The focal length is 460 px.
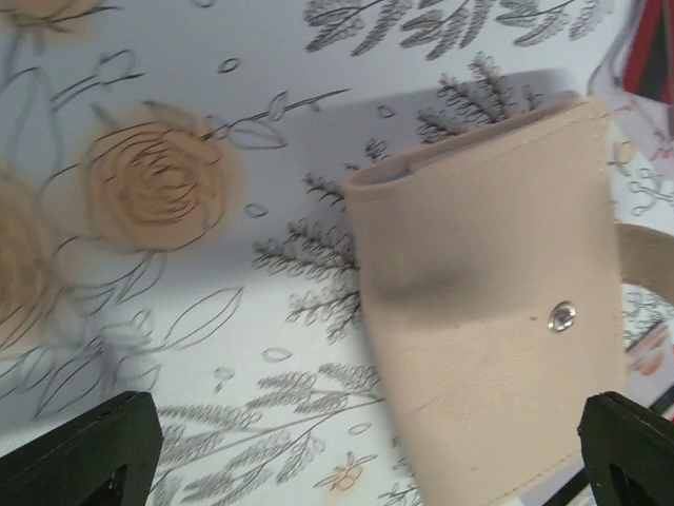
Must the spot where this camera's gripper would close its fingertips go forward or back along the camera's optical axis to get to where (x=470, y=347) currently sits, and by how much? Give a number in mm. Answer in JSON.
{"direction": "forward", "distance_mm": 19}

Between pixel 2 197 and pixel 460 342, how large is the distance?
10.1 centimetres

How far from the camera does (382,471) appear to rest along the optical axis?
0.460 feet

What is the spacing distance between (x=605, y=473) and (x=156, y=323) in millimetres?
96

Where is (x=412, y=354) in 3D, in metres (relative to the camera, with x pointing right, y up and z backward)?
(0.019, -0.025, -0.111)

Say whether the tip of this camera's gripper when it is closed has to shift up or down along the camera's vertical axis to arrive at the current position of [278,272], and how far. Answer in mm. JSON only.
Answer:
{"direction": "up", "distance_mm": 30}

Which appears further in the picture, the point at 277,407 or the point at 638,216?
the point at 638,216

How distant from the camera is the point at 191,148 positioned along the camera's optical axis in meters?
0.094

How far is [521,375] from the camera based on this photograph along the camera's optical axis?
12.2 centimetres

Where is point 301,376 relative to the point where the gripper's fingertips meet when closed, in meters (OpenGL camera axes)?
(-0.016, 0.002, -0.025)

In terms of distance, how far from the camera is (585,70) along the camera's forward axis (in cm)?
12.1

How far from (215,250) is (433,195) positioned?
0.049 meters

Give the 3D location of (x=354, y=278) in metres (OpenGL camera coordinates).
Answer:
(0.005, -0.007, -0.116)

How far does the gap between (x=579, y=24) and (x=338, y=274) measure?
92 mm

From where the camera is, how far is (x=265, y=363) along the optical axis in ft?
0.376

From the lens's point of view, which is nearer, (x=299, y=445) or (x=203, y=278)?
(x=203, y=278)

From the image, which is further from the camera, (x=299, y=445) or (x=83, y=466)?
(x=299, y=445)

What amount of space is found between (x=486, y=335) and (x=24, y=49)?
0.112 metres

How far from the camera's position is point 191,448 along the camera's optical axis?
0.115 m

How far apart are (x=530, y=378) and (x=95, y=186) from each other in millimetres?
116

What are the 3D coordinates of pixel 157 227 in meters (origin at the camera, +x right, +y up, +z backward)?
(-0.037, 0.005, -0.096)

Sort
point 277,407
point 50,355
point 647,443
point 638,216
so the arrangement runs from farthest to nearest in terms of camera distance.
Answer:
point 638,216
point 277,407
point 50,355
point 647,443

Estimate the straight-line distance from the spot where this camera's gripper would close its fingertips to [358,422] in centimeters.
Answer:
3.9

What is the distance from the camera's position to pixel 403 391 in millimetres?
115

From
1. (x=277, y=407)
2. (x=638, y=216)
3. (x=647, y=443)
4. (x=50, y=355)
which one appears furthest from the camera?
(x=638, y=216)

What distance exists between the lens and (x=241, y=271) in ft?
0.346

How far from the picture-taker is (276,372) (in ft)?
0.383
